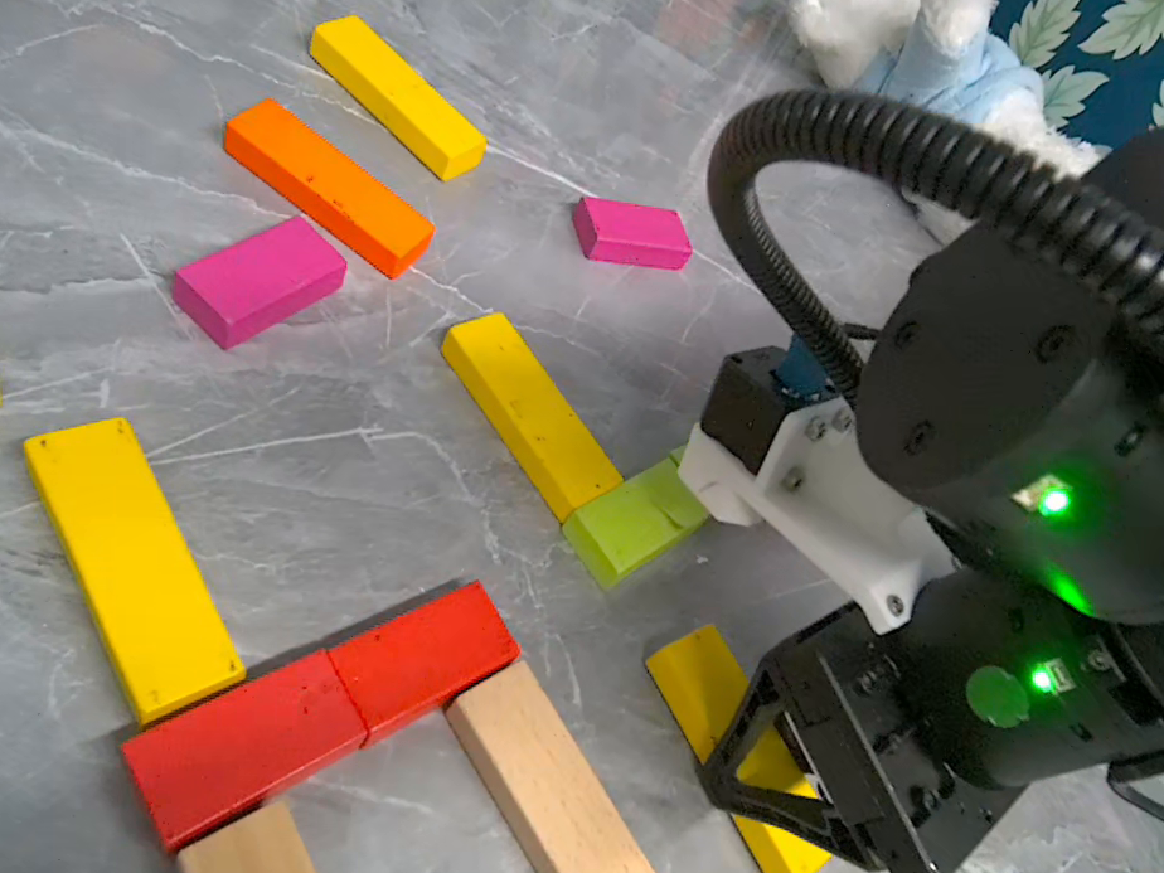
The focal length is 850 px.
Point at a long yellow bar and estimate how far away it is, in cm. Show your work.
Location: (130, 566)
Endpoints: (73, 428), (195, 702)
Apparent size = sqrt((195 - 73)^2 + (702 - 428)^2) = 300 px
Actual size ≈ 9.1 cm
Distance = focal length * actual size / apparent size = 850 * 9.1 / 300 = 25.8 cm
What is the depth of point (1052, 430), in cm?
12.8
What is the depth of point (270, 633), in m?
0.273
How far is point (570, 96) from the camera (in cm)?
50.2
